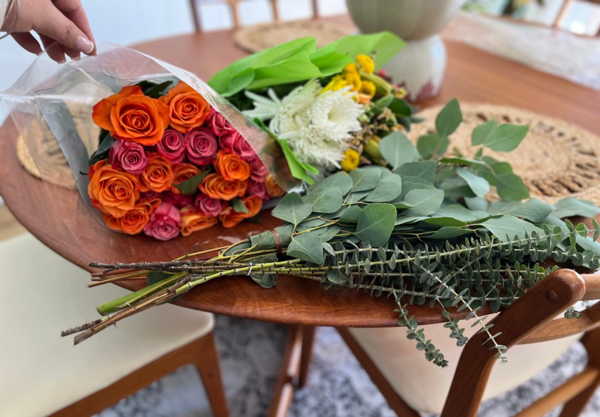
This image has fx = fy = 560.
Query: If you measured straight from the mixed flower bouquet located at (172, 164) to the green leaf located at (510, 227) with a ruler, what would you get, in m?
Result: About 0.378 meters apart.
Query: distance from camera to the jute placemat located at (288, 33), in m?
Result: Looks like 1.396 meters.
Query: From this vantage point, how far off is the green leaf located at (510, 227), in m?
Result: Close to 0.587 meters.
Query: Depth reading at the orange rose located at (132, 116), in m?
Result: 0.608 meters.
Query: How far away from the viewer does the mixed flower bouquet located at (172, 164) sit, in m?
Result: I'd say 0.635 meters.
